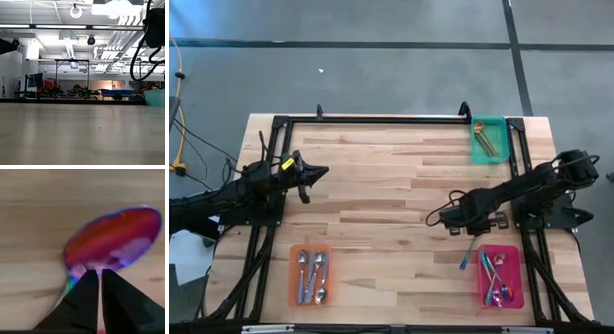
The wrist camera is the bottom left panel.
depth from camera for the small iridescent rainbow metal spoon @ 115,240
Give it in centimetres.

12.1 cm

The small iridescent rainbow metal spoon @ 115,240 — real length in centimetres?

5.5 cm

